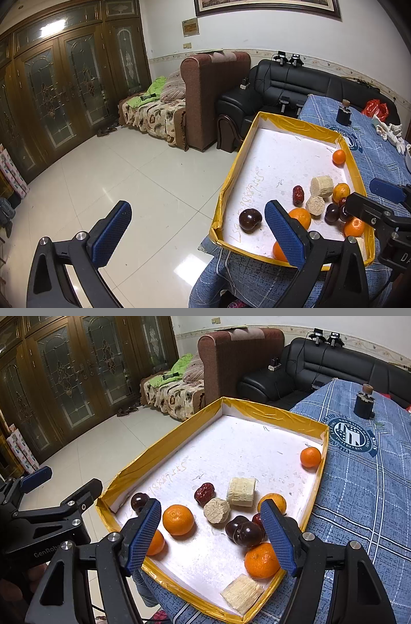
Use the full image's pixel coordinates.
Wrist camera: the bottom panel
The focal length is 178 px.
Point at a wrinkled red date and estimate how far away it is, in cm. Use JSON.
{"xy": [204, 493], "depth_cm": 22.0}
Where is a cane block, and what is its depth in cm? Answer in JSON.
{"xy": [243, 592], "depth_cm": 11.6}
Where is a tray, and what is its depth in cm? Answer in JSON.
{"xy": [159, 447], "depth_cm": 27.7}
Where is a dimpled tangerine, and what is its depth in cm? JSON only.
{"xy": [177, 519], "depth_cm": 18.2}
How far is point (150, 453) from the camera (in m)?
0.26
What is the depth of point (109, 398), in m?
2.45
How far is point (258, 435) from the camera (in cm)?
32.1
